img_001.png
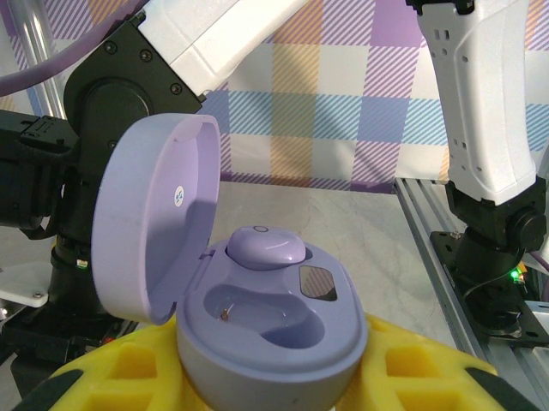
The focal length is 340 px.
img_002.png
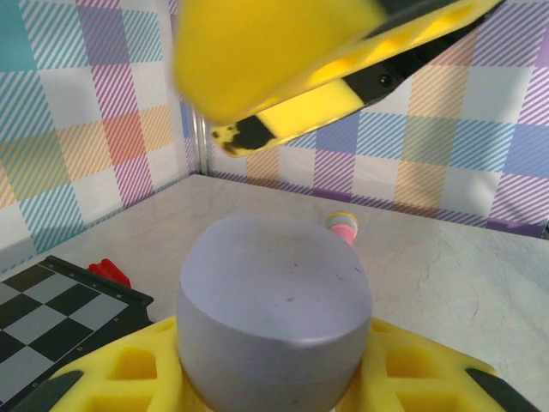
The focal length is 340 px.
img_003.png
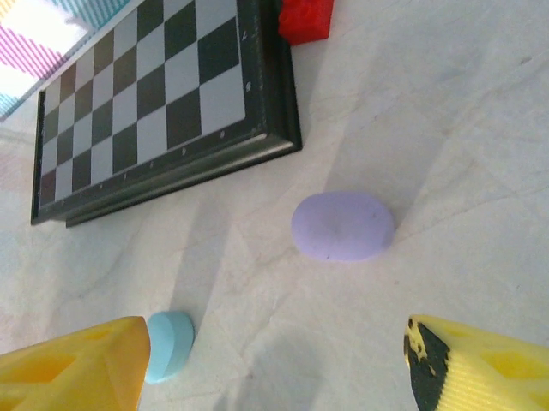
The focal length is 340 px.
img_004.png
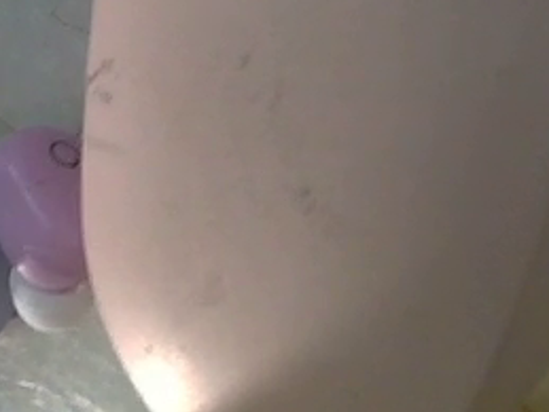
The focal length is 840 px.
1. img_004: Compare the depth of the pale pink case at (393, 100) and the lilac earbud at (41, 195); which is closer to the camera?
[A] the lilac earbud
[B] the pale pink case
[B] the pale pink case
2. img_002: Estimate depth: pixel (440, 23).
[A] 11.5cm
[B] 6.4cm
[B] 6.4cm
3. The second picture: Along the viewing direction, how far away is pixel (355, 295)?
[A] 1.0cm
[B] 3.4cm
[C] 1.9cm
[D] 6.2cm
[D] 6.2cm
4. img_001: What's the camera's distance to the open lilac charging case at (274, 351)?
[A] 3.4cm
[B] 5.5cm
[B] 5.5cm
